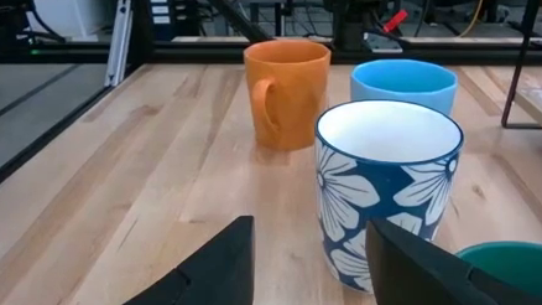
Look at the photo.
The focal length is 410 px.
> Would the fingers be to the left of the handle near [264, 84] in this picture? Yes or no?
no
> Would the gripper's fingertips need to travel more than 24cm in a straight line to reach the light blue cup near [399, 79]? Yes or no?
yes
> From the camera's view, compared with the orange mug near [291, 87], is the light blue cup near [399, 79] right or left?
right
